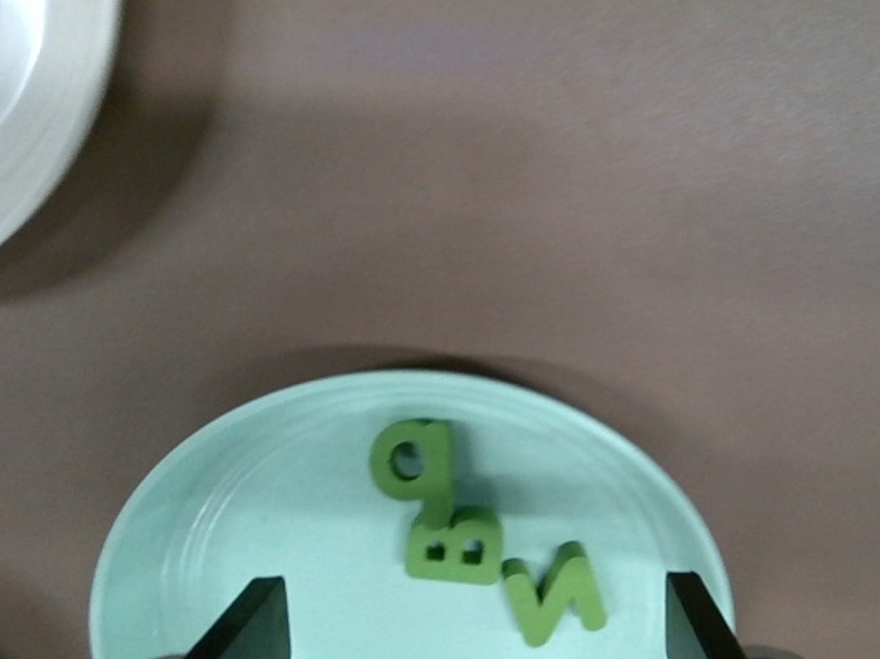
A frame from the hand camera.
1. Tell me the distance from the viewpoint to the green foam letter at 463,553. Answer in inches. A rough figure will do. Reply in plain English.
Relative to the camera, the green foam letter at 463,553 sits at a depth of 8 in.
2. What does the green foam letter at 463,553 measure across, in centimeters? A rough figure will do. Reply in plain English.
The width across the green foam letter at 463,553 works out to 3 cm.
